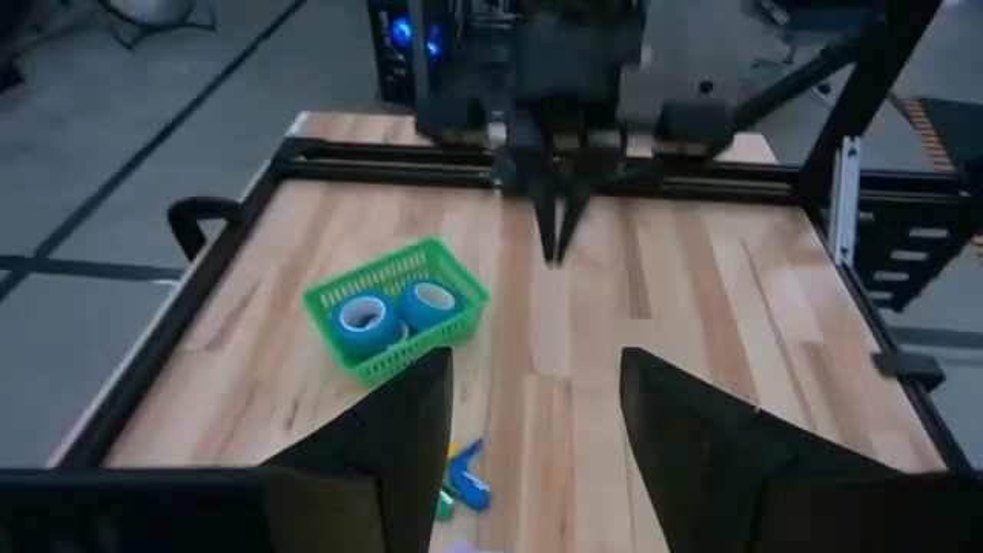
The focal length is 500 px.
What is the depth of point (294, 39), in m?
3.239
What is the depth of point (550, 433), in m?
0.442
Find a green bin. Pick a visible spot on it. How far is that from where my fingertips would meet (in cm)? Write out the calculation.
Where the fingertips would meet: pixel (540, 368), depth ~ 11.0 cm
Green bin: pixel (460, 314), depth ~ 47.3 cm
Ahead = object depth - fingertip depth = 47.3 - 11.0 = 36.3 cm
Right of the fingertips ~ -4.3 cm
Down from the fingertips ~ 1.2 cm
Distance = sqrt(ahead**2 + right**2 + down**2) = sqrt(36.3**2 + (-4.3)**2 + 1.2**2) = 36.6 cm
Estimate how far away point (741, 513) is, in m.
0.064
